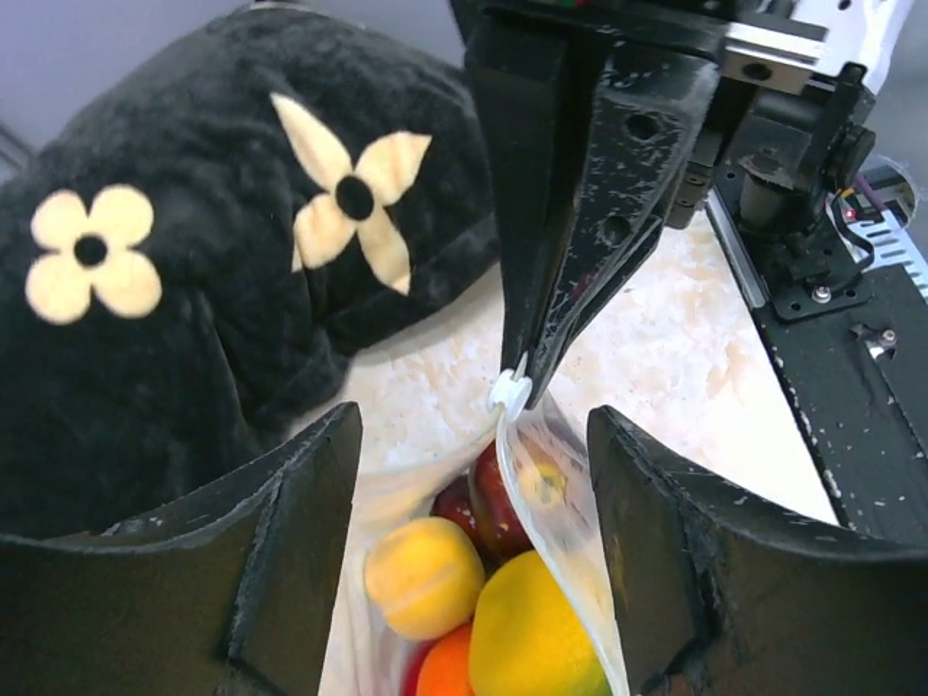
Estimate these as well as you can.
how far in front of the tool tip is the food located at column 424, row 572, along the approach
1. 3.9 centimetres
2. 1.9 centimetres
Answer: 2. 1.9 centimetres
The orange fruit located at column 440, row 667 - right of the hand or not?
1. No
2. Yes
Answer: 1. No
lateral offset of the food located at column 424, row 572 from the gripper fingers?
1. right: 2.6 centimetres
2. left: 2.6 centimetres
Answer: 2. left: 2.6 centimetres
